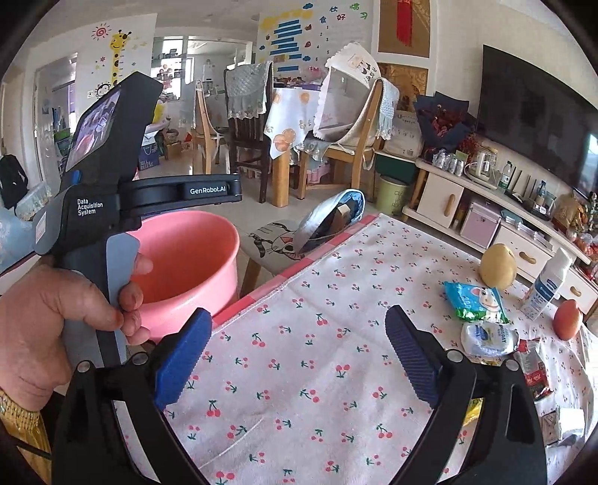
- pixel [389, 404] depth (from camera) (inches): 6.6
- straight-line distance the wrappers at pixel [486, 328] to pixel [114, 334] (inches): 15.2
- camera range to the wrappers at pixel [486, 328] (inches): 8.6
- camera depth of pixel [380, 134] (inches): 47.2
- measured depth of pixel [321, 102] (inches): 40.8
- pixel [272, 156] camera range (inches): 51.2
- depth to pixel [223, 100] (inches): 55.0
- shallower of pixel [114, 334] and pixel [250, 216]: pixel [114, 334]
